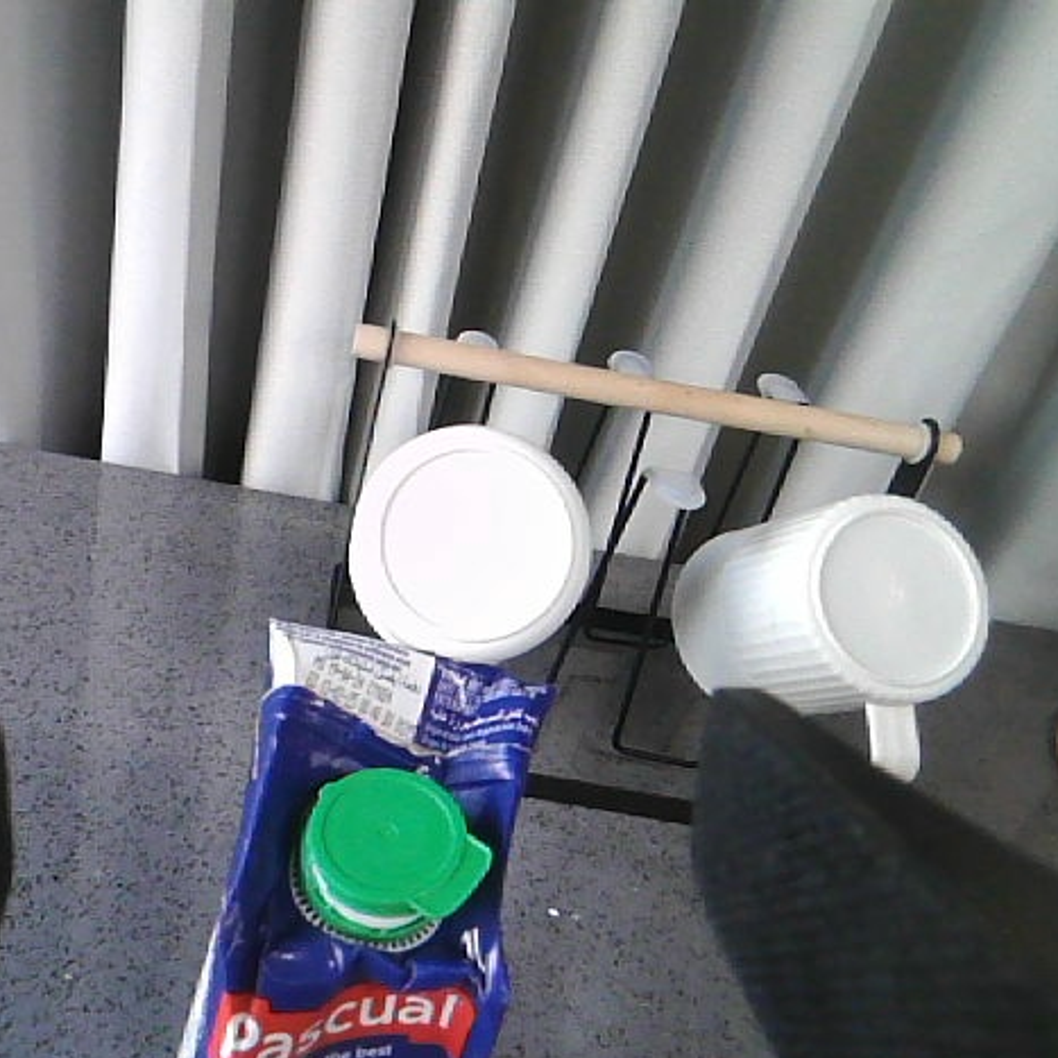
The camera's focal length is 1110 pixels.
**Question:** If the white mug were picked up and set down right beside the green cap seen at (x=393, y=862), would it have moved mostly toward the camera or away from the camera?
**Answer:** toward the camera

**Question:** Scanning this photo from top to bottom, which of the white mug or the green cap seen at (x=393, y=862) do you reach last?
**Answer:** the green cap

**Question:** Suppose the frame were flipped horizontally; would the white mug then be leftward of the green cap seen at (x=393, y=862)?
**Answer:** yes

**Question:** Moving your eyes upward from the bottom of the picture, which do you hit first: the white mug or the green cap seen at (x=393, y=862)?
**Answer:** the green cap

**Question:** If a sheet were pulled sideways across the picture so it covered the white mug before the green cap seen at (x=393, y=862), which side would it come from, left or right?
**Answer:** right

